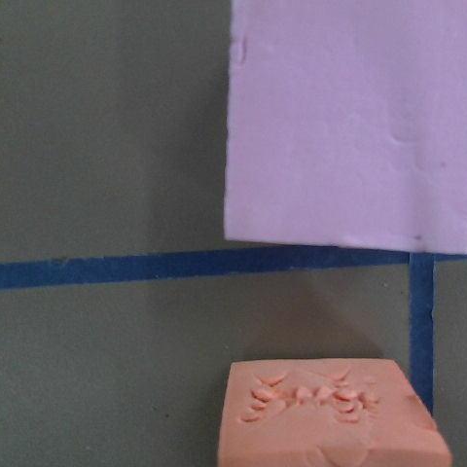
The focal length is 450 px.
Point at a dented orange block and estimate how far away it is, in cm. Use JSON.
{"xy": [325, 414], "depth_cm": 13.0}
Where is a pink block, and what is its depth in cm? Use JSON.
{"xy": [365, 122], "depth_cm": 10.3}
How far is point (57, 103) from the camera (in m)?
0.15
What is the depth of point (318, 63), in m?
0.10
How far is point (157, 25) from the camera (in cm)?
15.2
